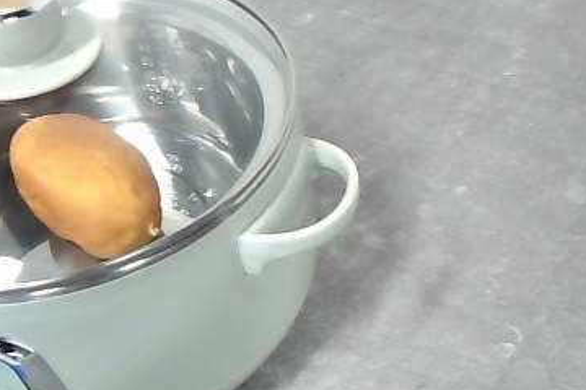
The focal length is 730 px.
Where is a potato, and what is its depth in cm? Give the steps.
Position in the image: (88, 184)
Edges: (45, 224), (127, 143)
Apparent span = sqrt((127 - 45)**2 + (224 - 143)**2) = 115 px
Actual span ~ 6.0 cm
Depth = focal length * actual span / apparent span = 730 * 6.0 / 115 = 38.1 cm
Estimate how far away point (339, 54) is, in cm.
60.1
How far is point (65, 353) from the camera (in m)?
0.300
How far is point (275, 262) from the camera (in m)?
0.341
